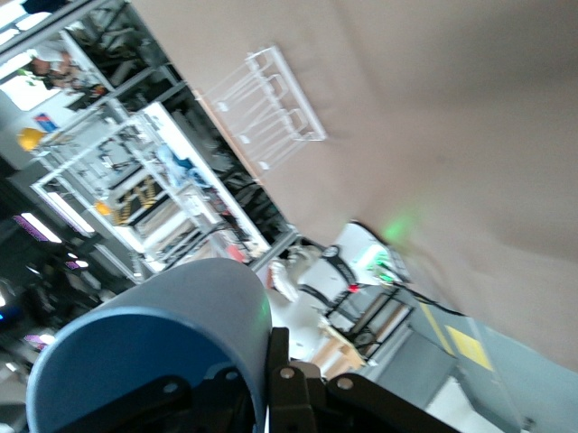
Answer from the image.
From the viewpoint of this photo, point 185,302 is 11.7 centimetres away.
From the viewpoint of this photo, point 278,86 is 83.4 centimetres away.
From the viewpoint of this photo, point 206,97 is 78.6 centimetres away.
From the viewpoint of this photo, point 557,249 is 50.8 centimetres away.
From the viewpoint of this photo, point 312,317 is 87.9 centimetres away.
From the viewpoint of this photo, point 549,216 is 48.0 centimetres away.
